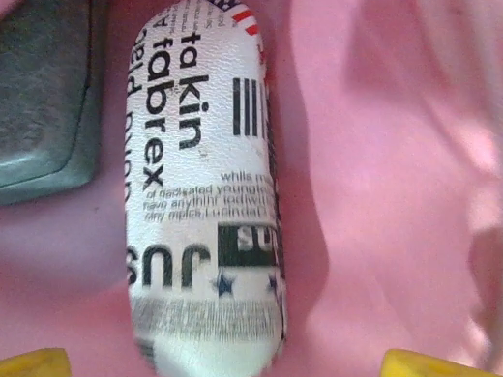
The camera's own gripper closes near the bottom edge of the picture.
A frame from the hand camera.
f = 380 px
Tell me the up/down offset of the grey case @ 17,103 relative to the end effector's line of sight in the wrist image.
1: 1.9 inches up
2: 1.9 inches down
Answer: 1
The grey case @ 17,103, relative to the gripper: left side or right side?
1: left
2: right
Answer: 1
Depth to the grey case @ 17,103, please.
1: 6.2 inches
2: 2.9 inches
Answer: 1
